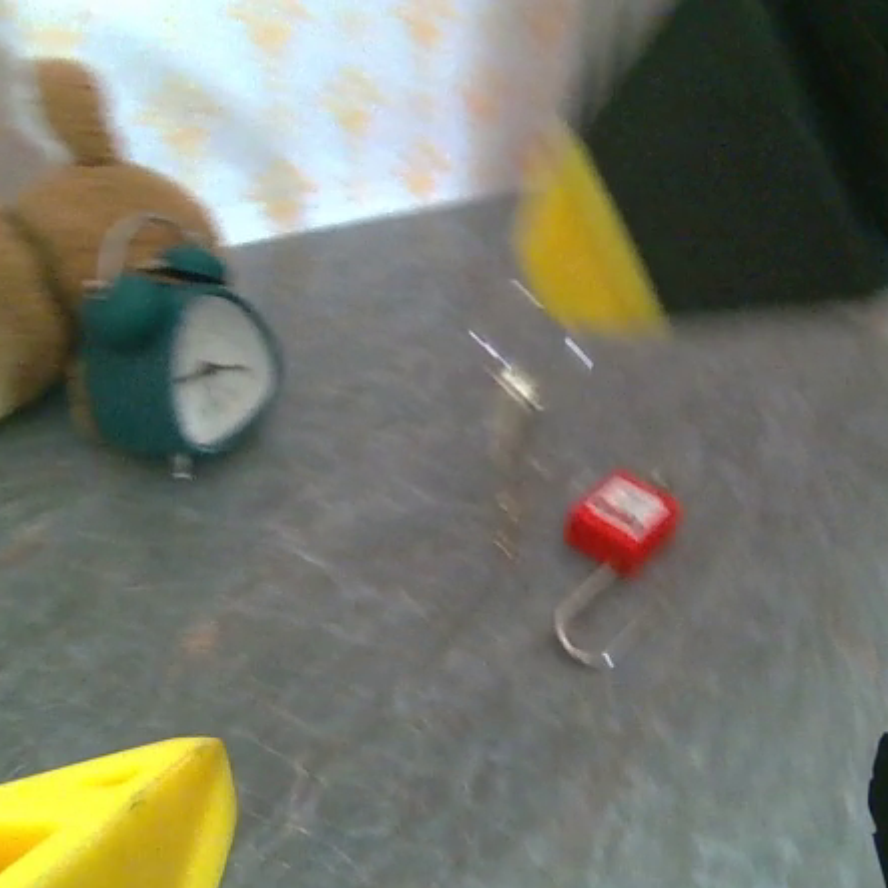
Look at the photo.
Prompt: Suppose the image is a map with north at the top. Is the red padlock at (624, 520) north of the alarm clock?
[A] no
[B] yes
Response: A

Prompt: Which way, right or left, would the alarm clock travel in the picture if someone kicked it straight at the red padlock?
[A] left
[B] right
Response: B

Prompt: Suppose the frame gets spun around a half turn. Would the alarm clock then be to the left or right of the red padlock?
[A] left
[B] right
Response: B

